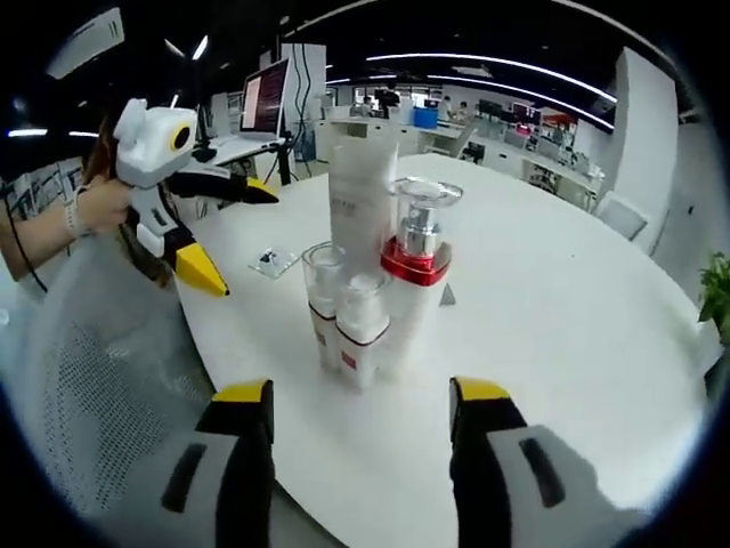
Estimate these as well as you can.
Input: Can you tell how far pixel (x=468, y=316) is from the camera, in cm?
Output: ~26.3 centimeters
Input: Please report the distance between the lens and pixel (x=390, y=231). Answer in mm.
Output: ~143 millimeters
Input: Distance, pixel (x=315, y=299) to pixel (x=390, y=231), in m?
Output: ~0.066 meters
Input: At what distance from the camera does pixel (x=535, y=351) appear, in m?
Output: ~0.216 meters
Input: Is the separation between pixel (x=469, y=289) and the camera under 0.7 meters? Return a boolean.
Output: true
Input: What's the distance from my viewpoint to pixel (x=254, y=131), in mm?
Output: ~601 millimeters
